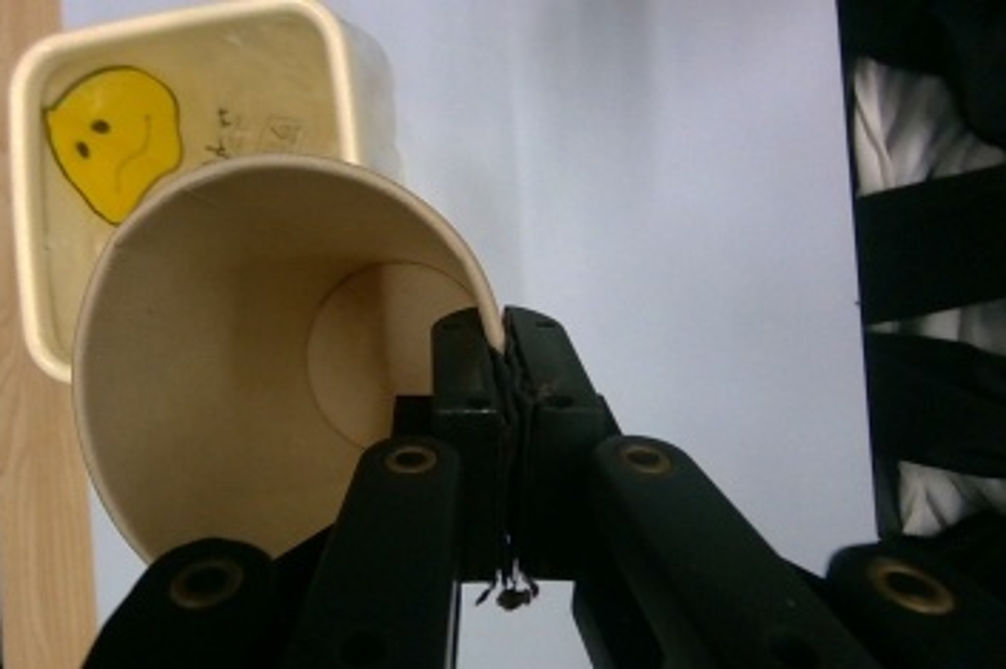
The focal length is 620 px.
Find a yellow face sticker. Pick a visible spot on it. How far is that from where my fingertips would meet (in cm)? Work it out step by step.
Where the fingertips would meet: pixel (486, 383), depth ≈ 11.4 cm
Yellow face sticker: pixel (112, 120), depth ≈ 30.6 cm
Ahead = object depth - fingertip depth = 30.6 - 11.4 = 19.2 cm
Right of the fingertips ≈ -16.9 cm
Down from the fingertips ≈ -11.8 cm
Straight-line distance = sqrt(ahead^2 + right^2 + down^2) = sqrt(19.2^2 + (-16.9)^2 + (-11.8)^2) = 28.2 cm
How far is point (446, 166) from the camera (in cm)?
39.2
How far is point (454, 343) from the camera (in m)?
0.100
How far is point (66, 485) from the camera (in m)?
0.454
